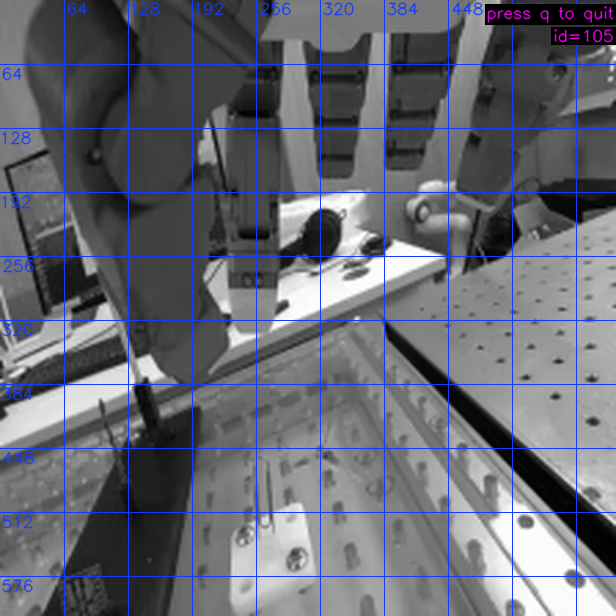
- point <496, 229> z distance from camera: 289.2 cm.
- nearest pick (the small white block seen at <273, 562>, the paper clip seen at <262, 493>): The small white block.
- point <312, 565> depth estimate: 17.3 cm.
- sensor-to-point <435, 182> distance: 251.8 cm.
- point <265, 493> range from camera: 22.9 cm.
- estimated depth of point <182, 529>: 22.5 cm.
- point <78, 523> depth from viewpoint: 26.5 cm.
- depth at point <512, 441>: 20.9 cm.
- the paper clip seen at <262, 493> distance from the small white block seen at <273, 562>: 5.5 cm.
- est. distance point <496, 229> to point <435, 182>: 72.3 cm.
